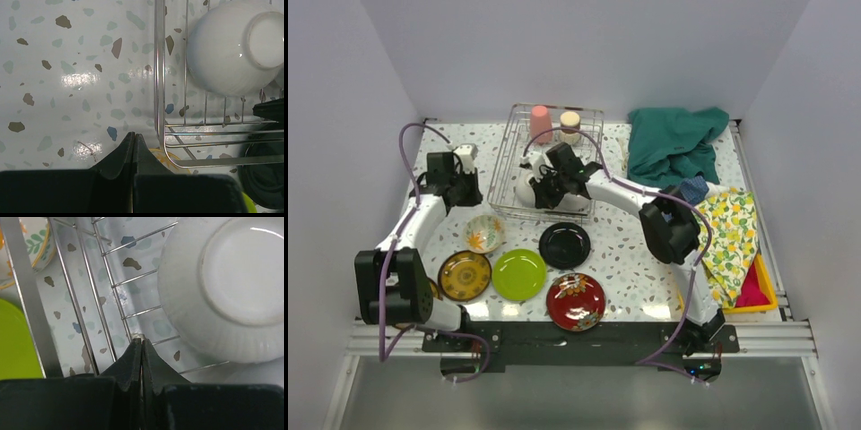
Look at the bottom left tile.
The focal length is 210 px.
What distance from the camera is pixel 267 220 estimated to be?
10.1 cm

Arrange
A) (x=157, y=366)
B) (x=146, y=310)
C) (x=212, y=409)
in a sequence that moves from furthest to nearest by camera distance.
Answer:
(x=146, y=310), (x=157, y=366), (x=212, y=409)

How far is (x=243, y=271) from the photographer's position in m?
0.107

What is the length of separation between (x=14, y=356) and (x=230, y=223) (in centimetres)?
25.7

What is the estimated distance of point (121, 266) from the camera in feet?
0.690

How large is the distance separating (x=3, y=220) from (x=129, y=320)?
0.131 meters

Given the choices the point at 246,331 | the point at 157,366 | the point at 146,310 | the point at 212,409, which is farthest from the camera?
the point at 146,310

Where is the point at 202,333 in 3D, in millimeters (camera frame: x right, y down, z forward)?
(35, 6, 124)

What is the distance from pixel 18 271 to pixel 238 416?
11.9 centimetres

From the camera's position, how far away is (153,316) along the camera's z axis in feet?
0.677

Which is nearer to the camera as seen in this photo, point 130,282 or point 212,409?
point 212,409

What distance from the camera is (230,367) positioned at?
191mm

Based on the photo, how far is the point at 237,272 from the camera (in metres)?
0.107

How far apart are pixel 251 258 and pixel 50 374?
120mm

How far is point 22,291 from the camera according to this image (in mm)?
109

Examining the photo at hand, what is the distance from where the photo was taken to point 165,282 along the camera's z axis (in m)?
0.131

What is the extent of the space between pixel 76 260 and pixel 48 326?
126 millimetres

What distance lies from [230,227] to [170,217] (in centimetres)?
10.7

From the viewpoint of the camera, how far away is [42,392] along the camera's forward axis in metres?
0.033

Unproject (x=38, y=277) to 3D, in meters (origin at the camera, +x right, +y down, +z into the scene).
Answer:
(-0.117, -0.052, 0.236)

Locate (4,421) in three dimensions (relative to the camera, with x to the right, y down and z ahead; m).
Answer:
(-0.020, 0.014, 0.031)

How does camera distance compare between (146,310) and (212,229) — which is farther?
(146,310)

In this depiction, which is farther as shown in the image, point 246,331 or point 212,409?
point 246,331
